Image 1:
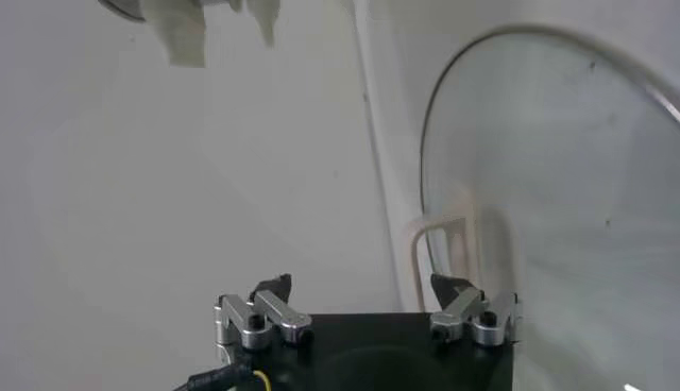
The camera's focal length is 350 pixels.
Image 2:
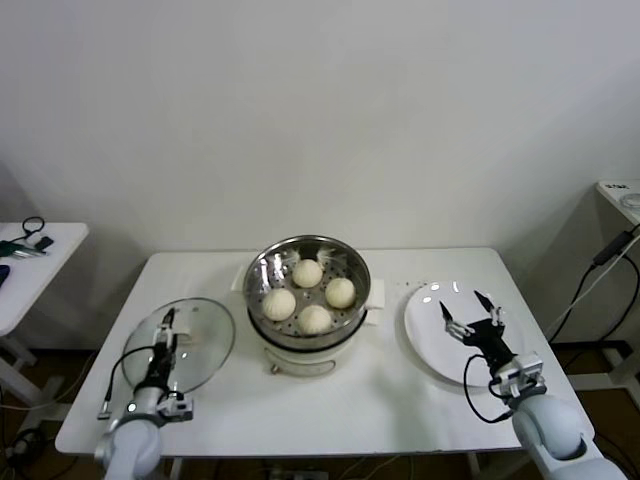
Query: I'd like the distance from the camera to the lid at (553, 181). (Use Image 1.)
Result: 7.0 in
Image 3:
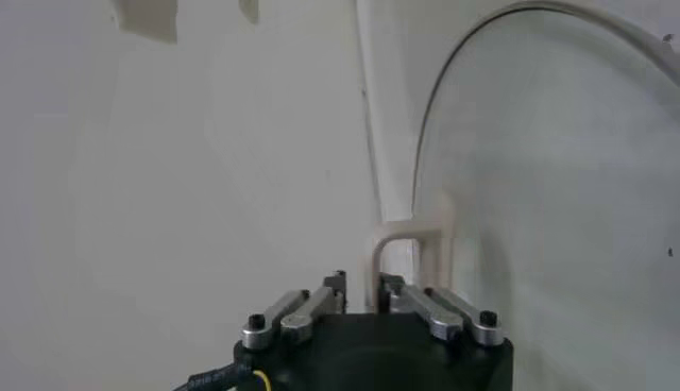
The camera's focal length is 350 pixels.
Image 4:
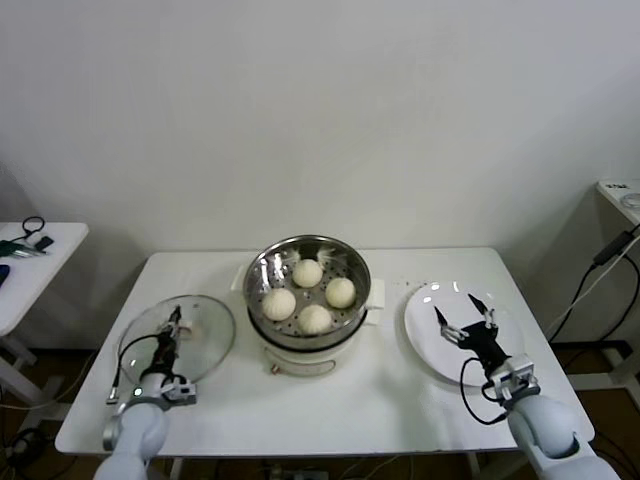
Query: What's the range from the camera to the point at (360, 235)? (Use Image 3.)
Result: 21.2 in
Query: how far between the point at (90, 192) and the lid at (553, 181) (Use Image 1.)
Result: 22.7 in
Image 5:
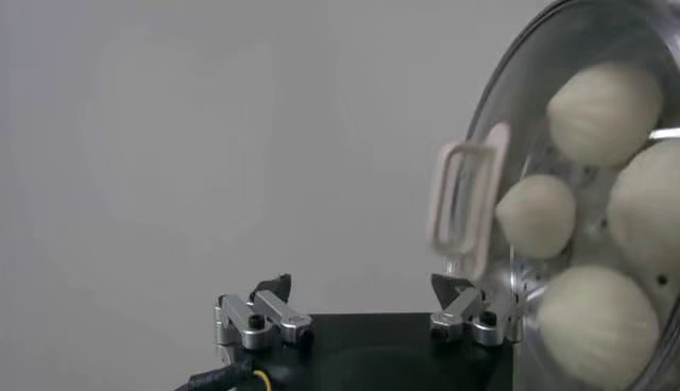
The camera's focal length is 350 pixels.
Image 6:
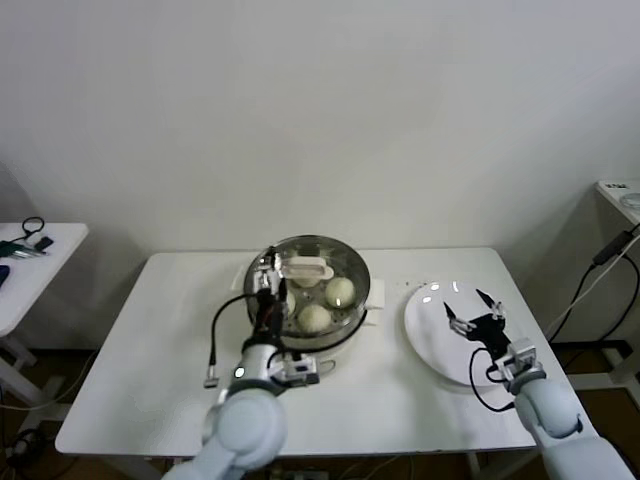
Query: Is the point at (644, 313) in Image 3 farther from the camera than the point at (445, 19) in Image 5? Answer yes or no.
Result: No
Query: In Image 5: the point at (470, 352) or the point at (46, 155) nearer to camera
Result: The point at (470, 352)
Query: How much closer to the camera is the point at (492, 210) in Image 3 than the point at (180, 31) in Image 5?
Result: 13.2 in
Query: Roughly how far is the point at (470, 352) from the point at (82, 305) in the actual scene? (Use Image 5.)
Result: 26.1 in
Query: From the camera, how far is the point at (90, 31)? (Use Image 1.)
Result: 18.4 in
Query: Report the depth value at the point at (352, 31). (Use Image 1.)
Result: 20.4 in
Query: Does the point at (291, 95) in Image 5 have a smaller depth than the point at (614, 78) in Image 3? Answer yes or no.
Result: No
